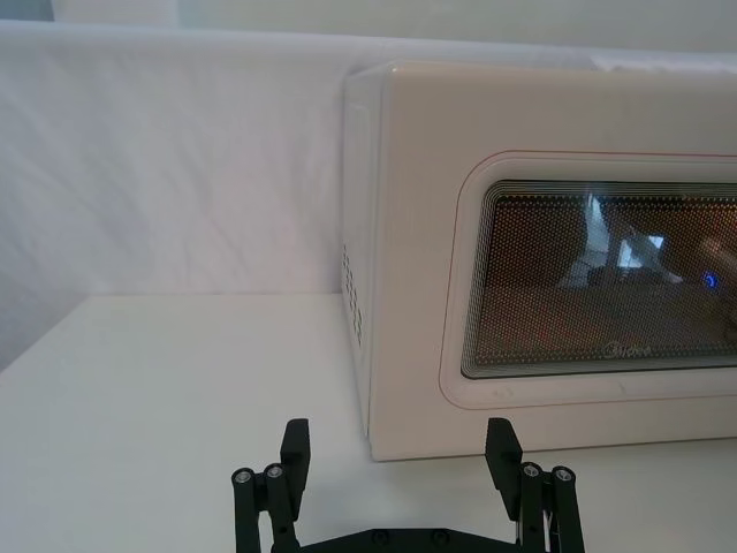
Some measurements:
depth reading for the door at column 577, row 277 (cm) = 27
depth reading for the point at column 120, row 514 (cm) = 28
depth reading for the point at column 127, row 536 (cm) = 27
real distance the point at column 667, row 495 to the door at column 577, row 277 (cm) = 16
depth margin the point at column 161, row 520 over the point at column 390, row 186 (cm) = 6
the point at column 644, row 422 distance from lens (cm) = 31
